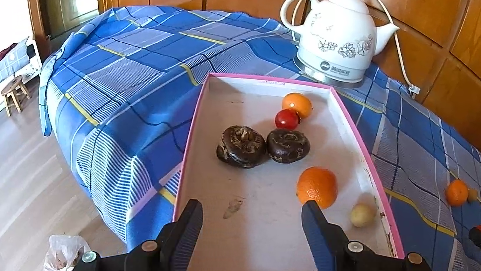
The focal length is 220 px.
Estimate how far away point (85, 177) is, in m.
0.21
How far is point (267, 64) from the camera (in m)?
0.39
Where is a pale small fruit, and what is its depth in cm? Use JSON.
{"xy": [362, 215], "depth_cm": 17.2}
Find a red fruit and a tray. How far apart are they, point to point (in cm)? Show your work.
Red fruit: pixel (287, 119), depth ≈ 24.8 cm
Tray: pixel (190, 155), depth ≈ 19.5 cm
Gap across the image ≈ 10.7 cm
Depth gap = 24.8 - 19.5 = 5.3 cm
Total distance = √(gap across the image² + depth gap²) = √(10.7² + 5.3²) = 11.9 cm
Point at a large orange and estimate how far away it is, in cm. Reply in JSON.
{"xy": [317, 188], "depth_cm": 17.0}
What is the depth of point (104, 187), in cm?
18.3
